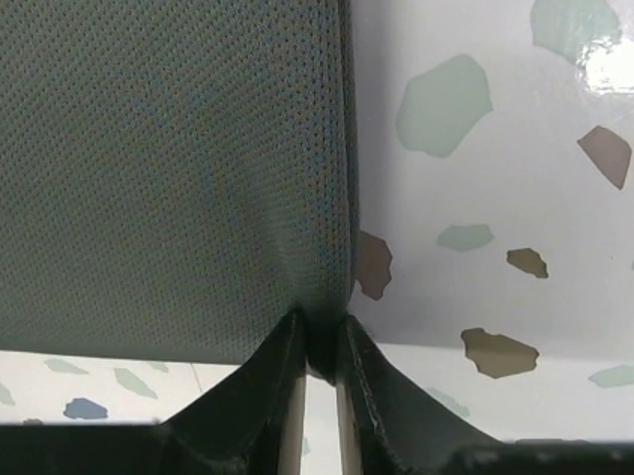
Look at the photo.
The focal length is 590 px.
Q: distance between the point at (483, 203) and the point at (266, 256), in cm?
4.9
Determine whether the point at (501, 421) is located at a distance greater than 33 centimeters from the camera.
no
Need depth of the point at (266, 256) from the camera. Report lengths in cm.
13.5
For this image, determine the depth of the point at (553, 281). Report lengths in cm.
12.8
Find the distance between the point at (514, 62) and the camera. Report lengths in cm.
10.5
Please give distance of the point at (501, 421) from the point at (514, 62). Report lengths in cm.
9.7
